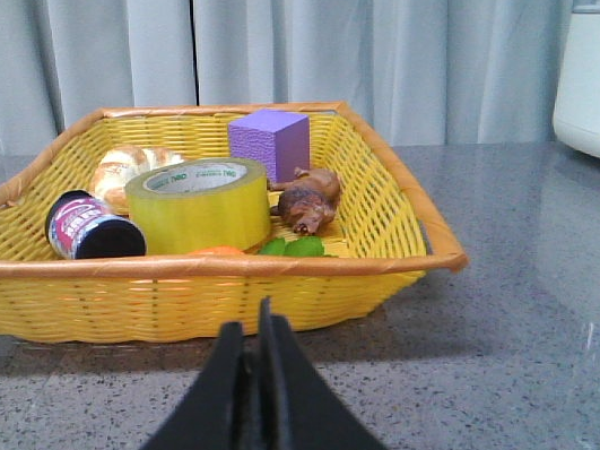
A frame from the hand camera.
### Sideways, where's the tape near (x=201, y=206) compared to the fingertips?
1.4 inches to the left

### Sideways, where's the small can near (x=88, y=228) compared to the fingertips?
4.0 inches to the left

### Sideways, where's the yellow basket near (x=171, y=292) compared to the fingertips?
1.6 inches to the left

### Sideways, where's the bread roll near (x=127, y=167) compared to the fingertips?
4.4 inches to the left

### Sideways, where's the purple cube near (x=270, y=141) compared to the fingertips?
0.7 inches to the right

